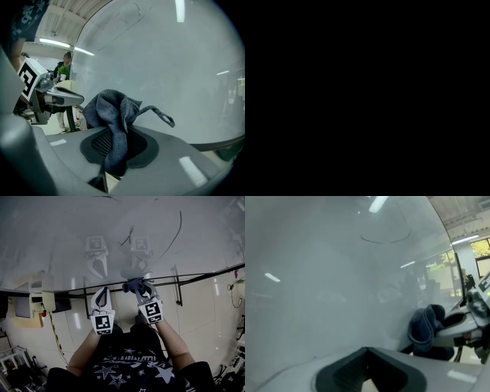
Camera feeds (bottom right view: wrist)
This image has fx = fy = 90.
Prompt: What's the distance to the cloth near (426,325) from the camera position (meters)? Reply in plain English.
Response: Its depth is about 0.114 metres.

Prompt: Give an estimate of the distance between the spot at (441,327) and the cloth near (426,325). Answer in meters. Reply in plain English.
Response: I'd say 0.055 metres.

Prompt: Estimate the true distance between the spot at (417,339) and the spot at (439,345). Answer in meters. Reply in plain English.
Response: My estimate is 0.045 metres.

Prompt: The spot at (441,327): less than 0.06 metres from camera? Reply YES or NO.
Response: NO

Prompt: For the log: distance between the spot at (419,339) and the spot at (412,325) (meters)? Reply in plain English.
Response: The distance is about 0.024 metres.

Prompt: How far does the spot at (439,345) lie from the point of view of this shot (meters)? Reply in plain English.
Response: Somewhere near 0.117 metres.

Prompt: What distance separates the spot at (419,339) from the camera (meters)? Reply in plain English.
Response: Around 0.119 metres.

